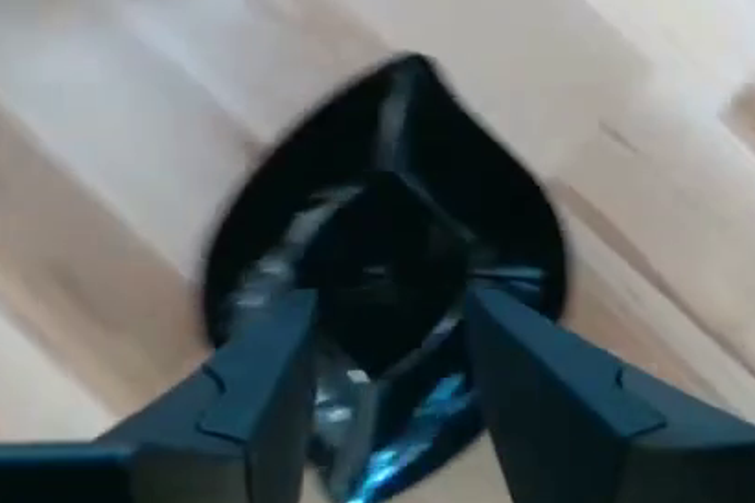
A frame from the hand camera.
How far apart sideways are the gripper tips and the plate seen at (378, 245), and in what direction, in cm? Left: 0.3cm
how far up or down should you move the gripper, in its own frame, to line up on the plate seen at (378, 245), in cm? Up: 0.4cm
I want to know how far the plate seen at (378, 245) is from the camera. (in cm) 12.6cm
